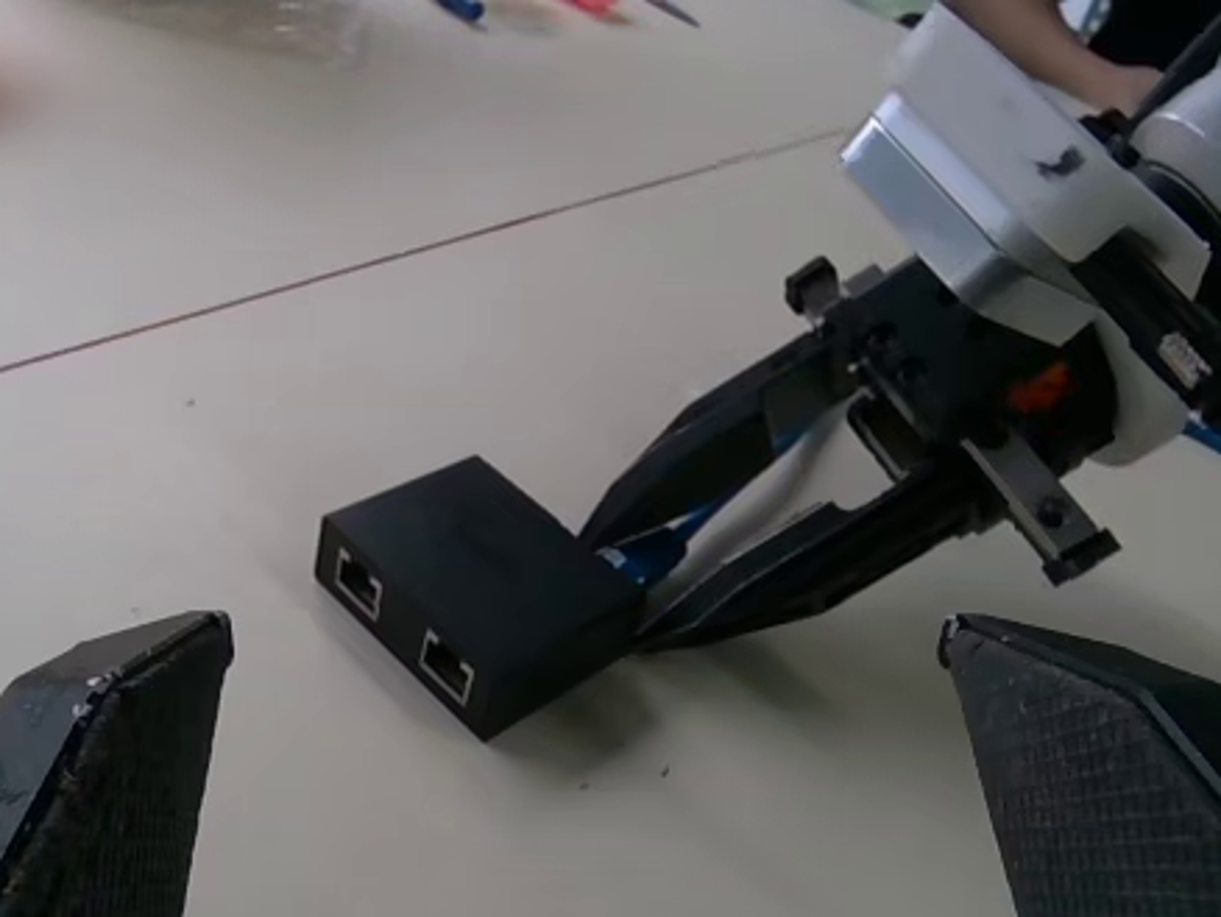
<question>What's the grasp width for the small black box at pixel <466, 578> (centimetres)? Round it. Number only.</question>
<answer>6</answer>
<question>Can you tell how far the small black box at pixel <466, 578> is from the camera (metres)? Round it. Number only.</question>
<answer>0.23</answer>
